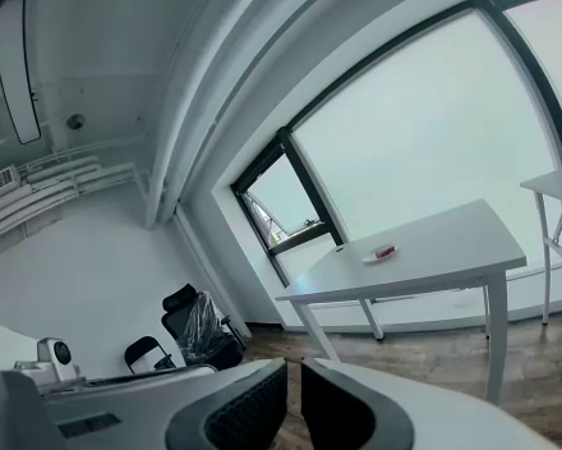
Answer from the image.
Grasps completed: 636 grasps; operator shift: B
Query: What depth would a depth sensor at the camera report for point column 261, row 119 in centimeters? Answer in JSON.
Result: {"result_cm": 133}
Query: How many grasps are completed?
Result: 636 grasps
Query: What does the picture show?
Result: A tilted wide-angle view of a white room with tables, chairs and large windows, seen past a gripper's dark fingertips.
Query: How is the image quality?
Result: The image is somewhat soft, with wide-angle distortion and a bright, washed-out window.
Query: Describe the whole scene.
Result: A gripper with dark, textured fingertips points into a white room with a wood-look floor. A white table with a small red item on a light-coloured dish stands by large dark-framed windows, one of them open. Black chairs, one draped in clear plastic, are by the far wall, and pipes run along the ceiling.
